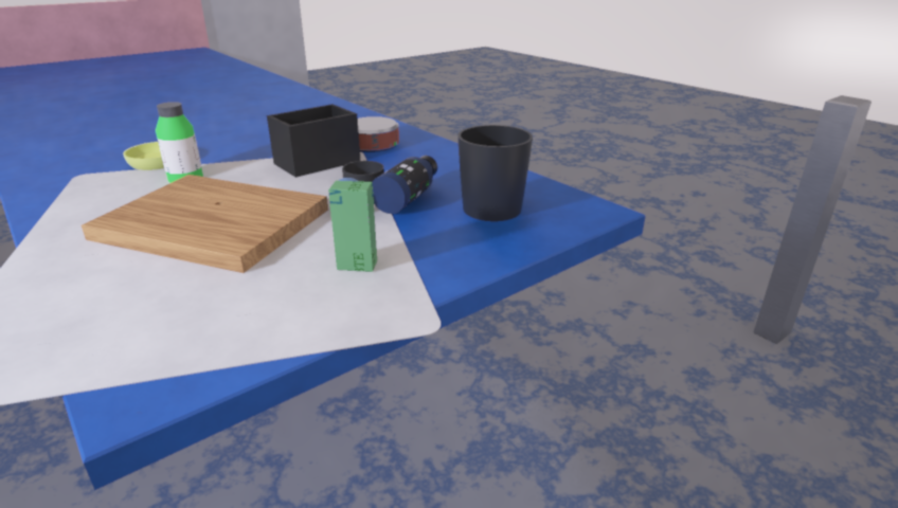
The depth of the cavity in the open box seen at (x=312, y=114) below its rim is 67 mm.
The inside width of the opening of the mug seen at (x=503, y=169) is 80 mm.
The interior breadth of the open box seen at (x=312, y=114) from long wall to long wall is 62 mm.
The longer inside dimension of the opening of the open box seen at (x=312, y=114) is 96 mm.
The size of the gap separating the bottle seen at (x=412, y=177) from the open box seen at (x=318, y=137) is 119 mm.
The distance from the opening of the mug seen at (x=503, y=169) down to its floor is 87 mm.
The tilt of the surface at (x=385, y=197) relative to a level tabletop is 90°.
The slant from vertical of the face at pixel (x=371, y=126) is 88°.
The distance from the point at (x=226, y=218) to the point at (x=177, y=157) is 188 mm.
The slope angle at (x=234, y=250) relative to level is 2°.
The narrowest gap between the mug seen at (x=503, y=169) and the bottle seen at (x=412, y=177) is 47 mm.
